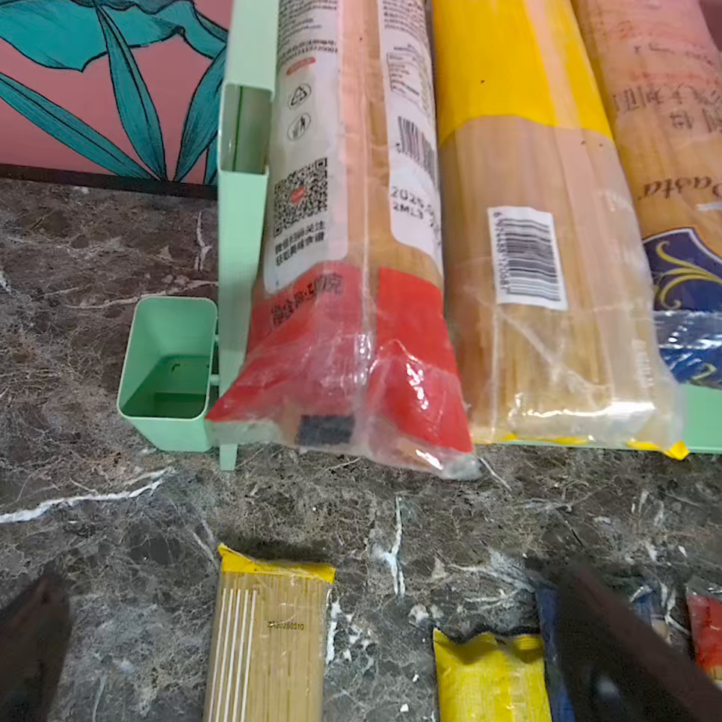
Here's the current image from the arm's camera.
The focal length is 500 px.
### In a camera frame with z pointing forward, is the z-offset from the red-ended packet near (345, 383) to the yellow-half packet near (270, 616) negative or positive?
Positive

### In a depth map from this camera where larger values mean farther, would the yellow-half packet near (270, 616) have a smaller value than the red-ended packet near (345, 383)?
No

